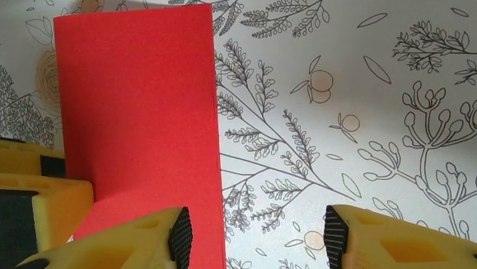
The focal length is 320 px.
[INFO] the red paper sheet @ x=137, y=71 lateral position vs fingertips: 0.059 m to the left.
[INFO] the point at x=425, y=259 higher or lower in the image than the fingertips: Lower.
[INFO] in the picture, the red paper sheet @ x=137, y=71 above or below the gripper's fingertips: Above.
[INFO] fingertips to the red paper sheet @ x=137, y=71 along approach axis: 0.083 m.
